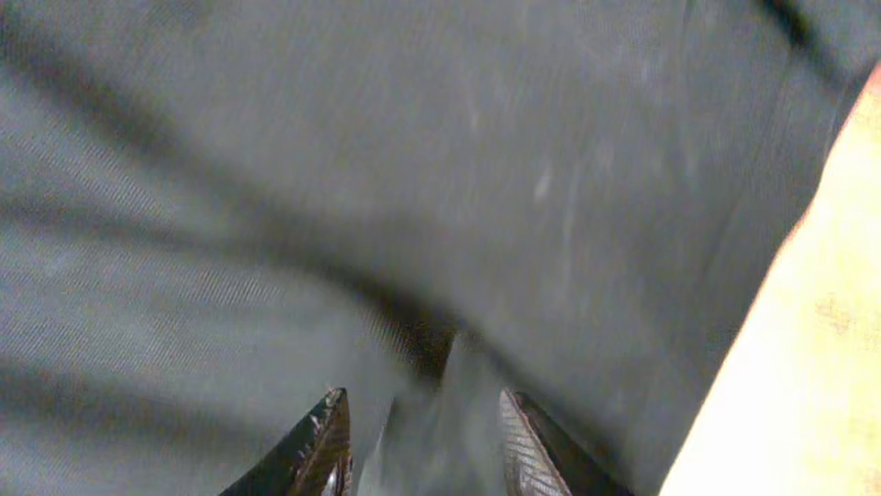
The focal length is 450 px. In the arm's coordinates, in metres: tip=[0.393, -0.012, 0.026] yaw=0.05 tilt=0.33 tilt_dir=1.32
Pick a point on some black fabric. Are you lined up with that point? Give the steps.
Black fabric: pixel (527, 164)
Where the gripper would land: (423, 351)
Error right in the image ≈ 0.030 m
Error up in the image ≈ 0.055 m
Image right, in the arm's axes = (cos(yaw), sin(yaw)) = (cos(0.05), sin(0.05)) = (0.999, 0.050)
Image up, in the arm's axes = (-sin(yaw), cos(yaw)) = (-0.050, 0.999)
Move = error right × image right + error up × image up = 0.030 × (0.999, 0.050) + 0.055 × (-0.050, 0.999) = (0.027, 0.056) m
Target = tip + move = (0.393, -0.012) + (0.027, 0.056) = (0.420, 0.044) m
Length of the move = √(0.027² + 0.056²) = 0.062 m
Lined up (within 0.02 m)? 0.062 ≥ 0.02, so no
